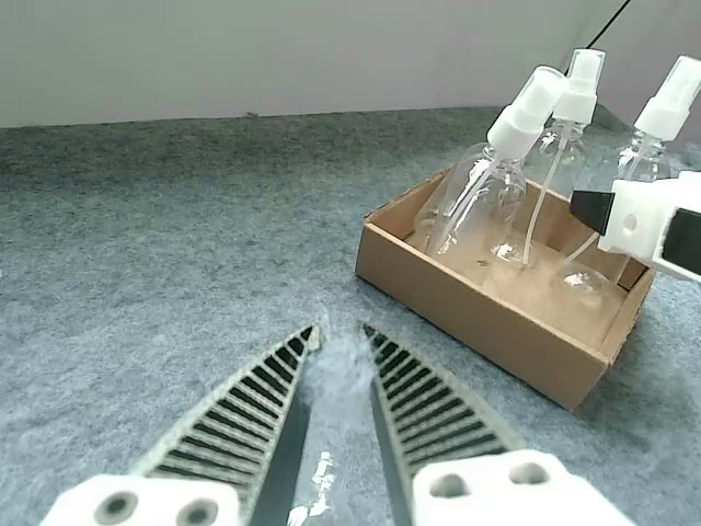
Input: Who is nearer to the camera, the point at (425, 123) or the point at (687, 459)? Reply in plain English.
Output: The point at (687, 459), by the look of it.
Input: Who is nearer to the camera, the point at (431, 214) or the point at (653, 410)? Reply in plain English.
Output: The point at (653, 410), by the look of it.
Input: Estimate the distance between the camera and the point at (9, 226). Reply in plain English.
Output: Somewhere near 303 millimetres.
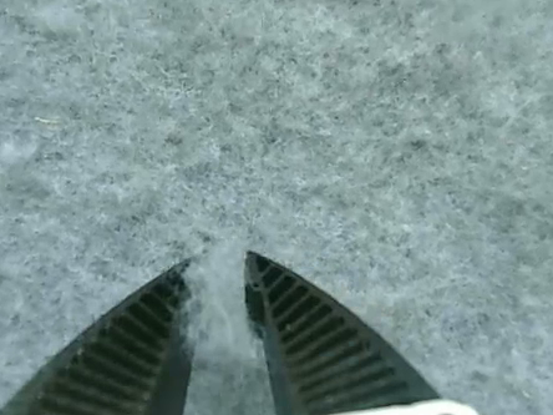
Input: Estimate the distance between the camera and the point at (521, 42). Reply in plain English.
Output: Somewhere near 139 millimetres.
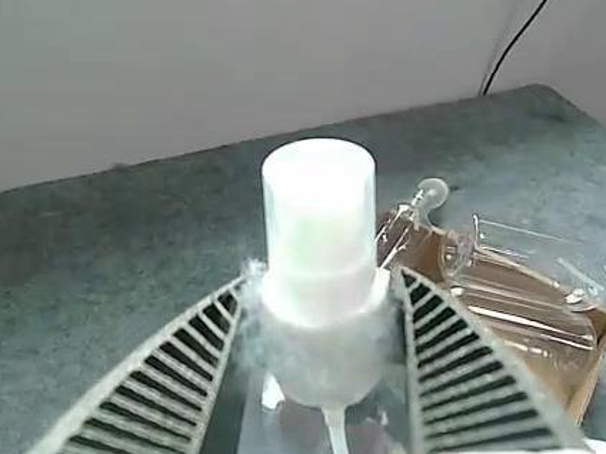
Input: Estimate the distance between the camera and the point at (333, 33). Reply in plain English.
Output: Somewhere near 573 millimetres.
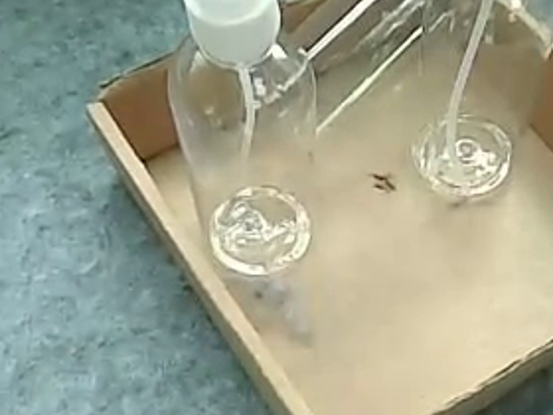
Input: Estimate the distance between the camera and the point at (324, 153). Reply in plain English.
Output: Somewhere near 341 millimetres.
